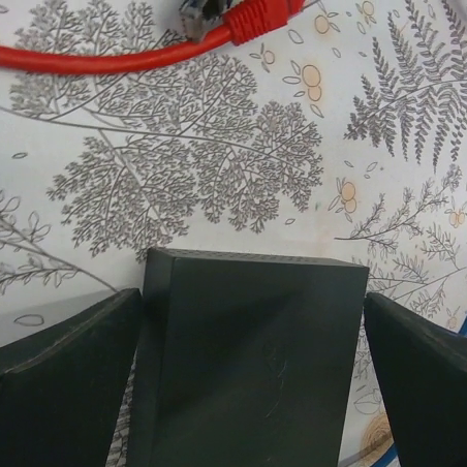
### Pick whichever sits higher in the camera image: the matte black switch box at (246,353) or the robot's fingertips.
the robot's fingertips

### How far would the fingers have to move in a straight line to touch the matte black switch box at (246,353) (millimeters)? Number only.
21

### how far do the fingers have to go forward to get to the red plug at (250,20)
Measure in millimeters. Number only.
74

